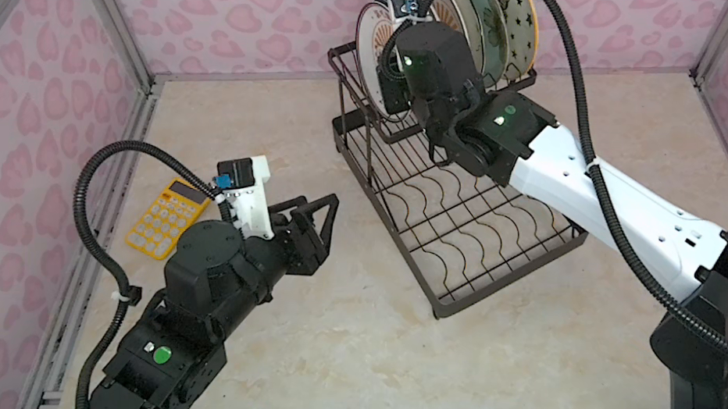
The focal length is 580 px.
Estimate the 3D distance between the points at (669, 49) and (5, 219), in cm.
124.1
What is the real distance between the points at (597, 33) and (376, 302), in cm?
70.0
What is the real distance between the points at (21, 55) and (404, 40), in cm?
65.5
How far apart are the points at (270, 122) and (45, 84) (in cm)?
39.3
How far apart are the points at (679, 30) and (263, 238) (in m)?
0.968
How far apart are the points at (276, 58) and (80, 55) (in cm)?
36.7
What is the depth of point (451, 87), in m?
0.558
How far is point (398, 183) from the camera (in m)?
1.033
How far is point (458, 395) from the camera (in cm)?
83.1
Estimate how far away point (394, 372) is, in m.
0.849
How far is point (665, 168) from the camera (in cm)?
107.4
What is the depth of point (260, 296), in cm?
61.0
